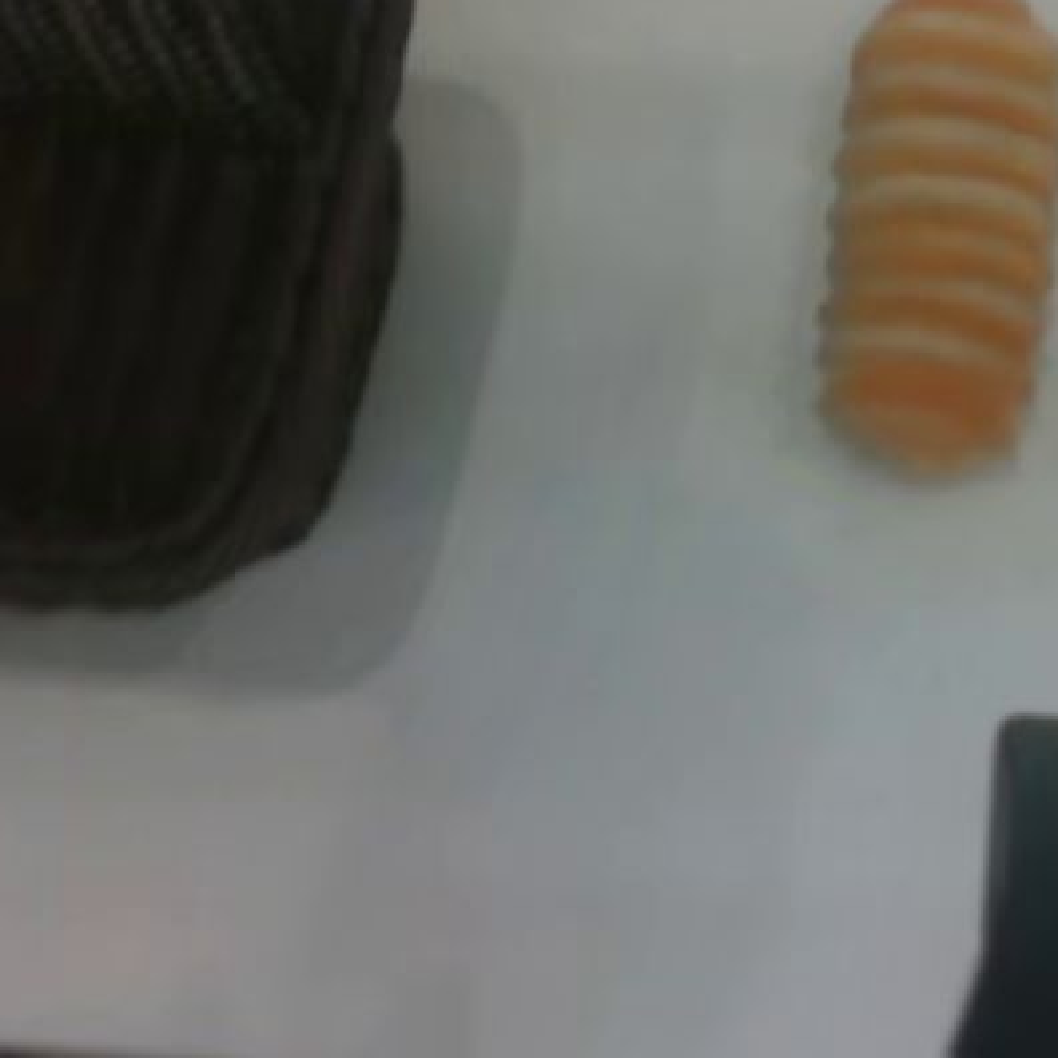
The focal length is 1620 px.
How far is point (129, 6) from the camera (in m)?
0.46
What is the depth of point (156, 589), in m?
0.37
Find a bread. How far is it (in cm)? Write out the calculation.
Location: (939, 217)
Opposite edges: (832, 221), (1056, 241)
Span in pixels = √((1056 - 832)² + (241 - 221)²) = 225 px
Real span ≈ 6.0 cm
Depth = focal length × real span / span in pixels = 1620 × 6.0 / 225 = 43.2 cm
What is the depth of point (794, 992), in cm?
40.3
